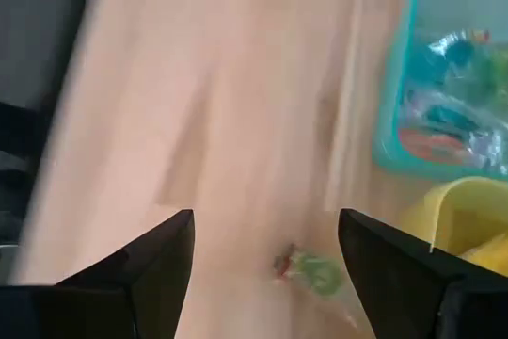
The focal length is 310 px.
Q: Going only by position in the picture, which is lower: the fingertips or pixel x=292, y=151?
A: In the picture, the fingertips appear lower than pixel x=292, y=151.
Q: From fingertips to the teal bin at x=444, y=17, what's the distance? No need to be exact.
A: About 19 cm from the teal bin at x=444, y=17.
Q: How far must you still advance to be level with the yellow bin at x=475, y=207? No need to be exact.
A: Close to 7 cm.
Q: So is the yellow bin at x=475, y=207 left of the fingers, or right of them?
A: right
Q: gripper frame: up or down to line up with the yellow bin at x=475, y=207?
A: Shift down.
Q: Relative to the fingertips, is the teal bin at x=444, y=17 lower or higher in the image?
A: In the image, the teal bin at x=444, y=17 appears higher than the fingertips.
